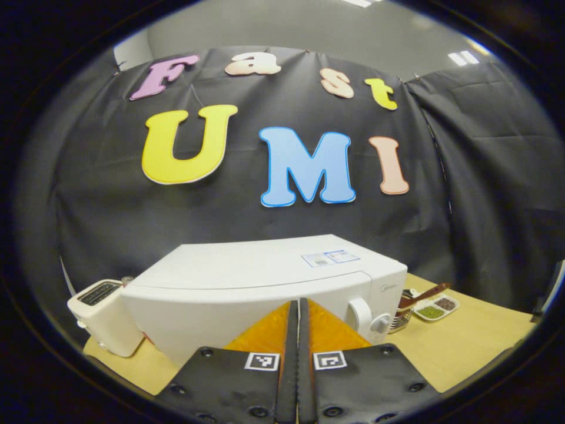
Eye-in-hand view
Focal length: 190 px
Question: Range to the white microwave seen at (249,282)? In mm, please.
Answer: 221 mm

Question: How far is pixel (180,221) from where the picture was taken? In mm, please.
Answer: 537 mm

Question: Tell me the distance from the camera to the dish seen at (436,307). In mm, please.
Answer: 352 mm

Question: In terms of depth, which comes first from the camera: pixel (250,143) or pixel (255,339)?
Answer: pixel (255,339)

